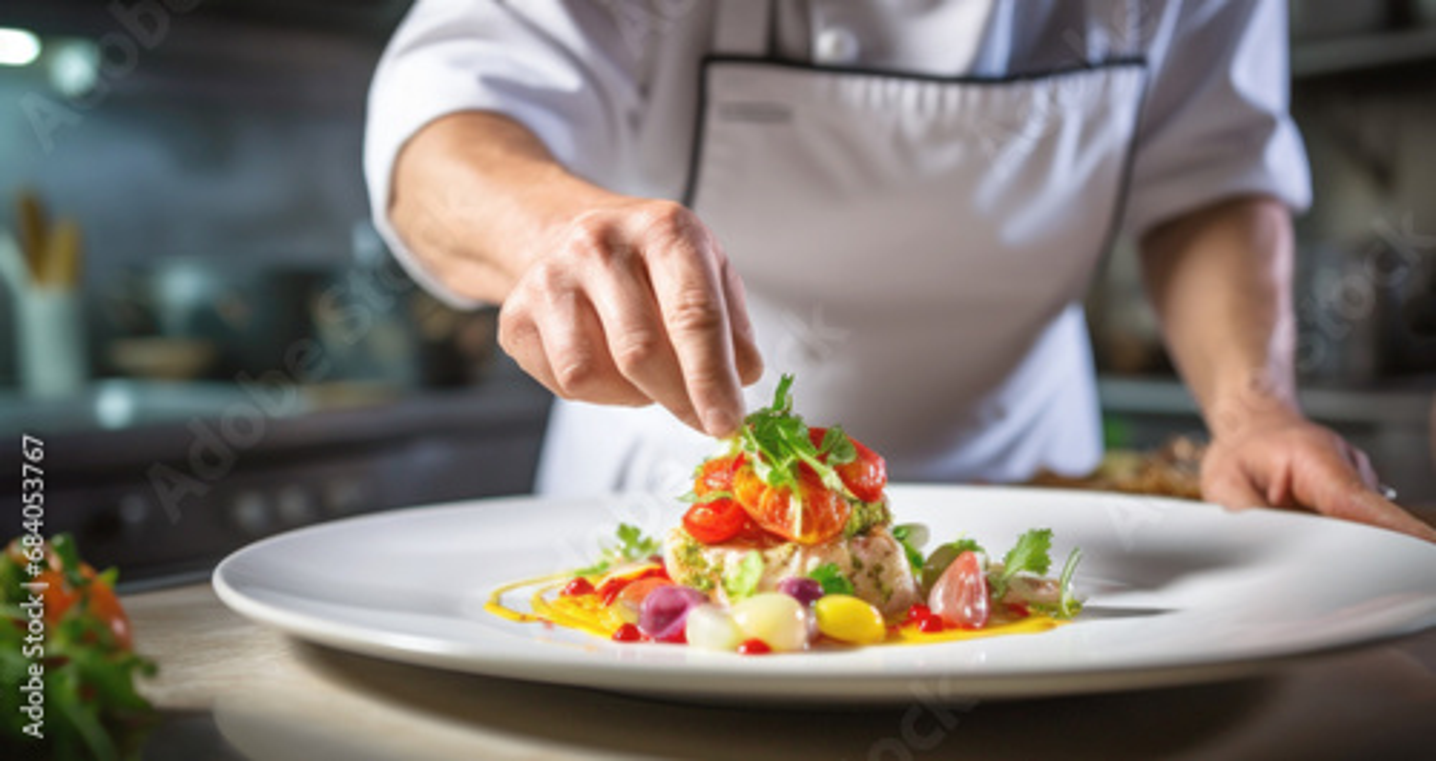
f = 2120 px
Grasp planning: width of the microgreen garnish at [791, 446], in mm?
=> about 46 mm
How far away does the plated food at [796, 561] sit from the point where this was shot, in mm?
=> about 747 mm
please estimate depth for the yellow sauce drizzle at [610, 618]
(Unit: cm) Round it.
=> about 71 cm
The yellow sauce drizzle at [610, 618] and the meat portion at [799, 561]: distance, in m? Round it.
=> about 0.07 m
